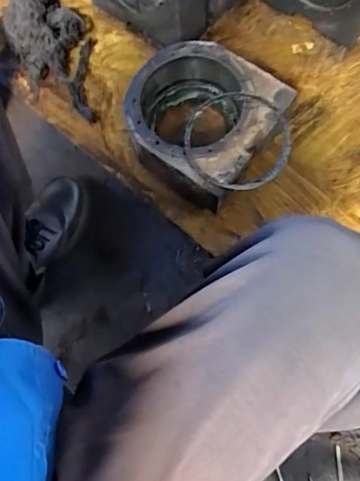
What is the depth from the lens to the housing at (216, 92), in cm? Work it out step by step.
Edge pixels: (123, 99), (266, 183)
Actual size across the view ≈ 28.6 cm
Apparent size = √((266 − 123)² + (183 − 99)²) = 166 px
Focal length ≈ 460 px
Depth = focal length × actual size / apparent size = 460 × 28.6 / 166 = 79.3 cm
